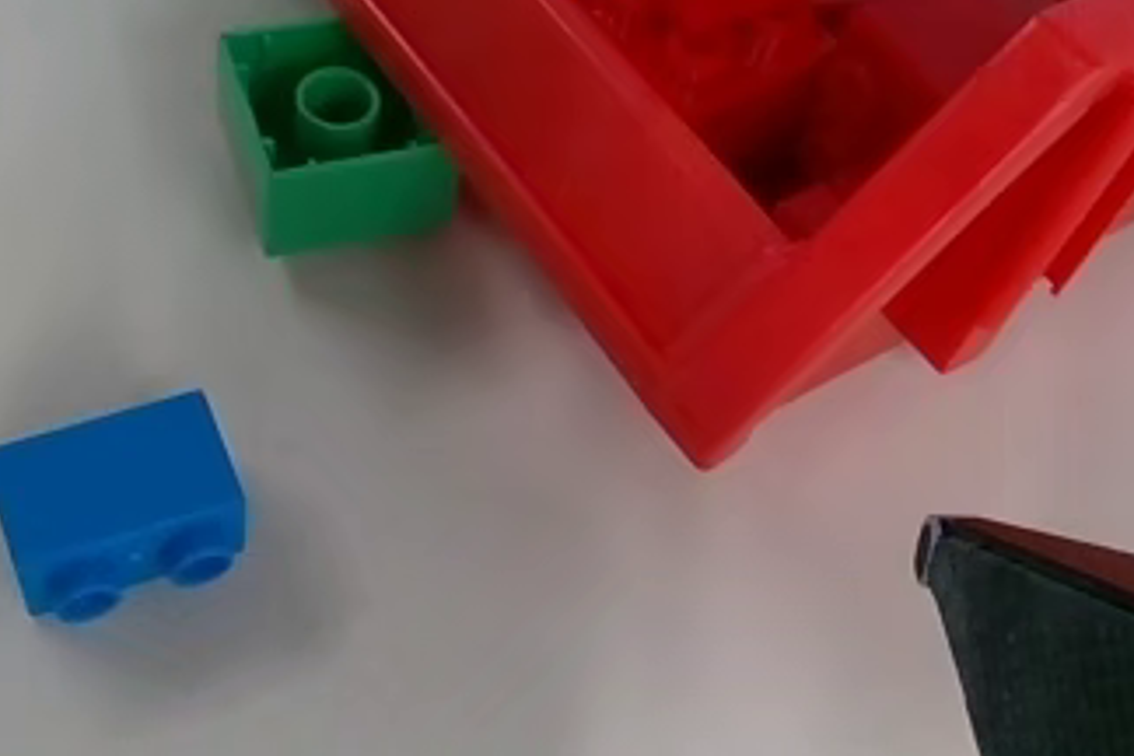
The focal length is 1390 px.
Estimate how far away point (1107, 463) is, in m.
0.22
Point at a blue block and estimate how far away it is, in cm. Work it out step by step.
Pixel: (120, 505)
Endpoints: (9, 544), (236, 473)
Size in the image = √((236 − 9)² + (544 − 473)²) = 238 px
Actual size ≈ 3.0 cm
Distance = focal length × actual size ÷ size in the image = 1390 × 3.0 ÷ 238 = 17.5 cm
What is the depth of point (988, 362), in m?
0.23
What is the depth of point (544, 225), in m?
0.19
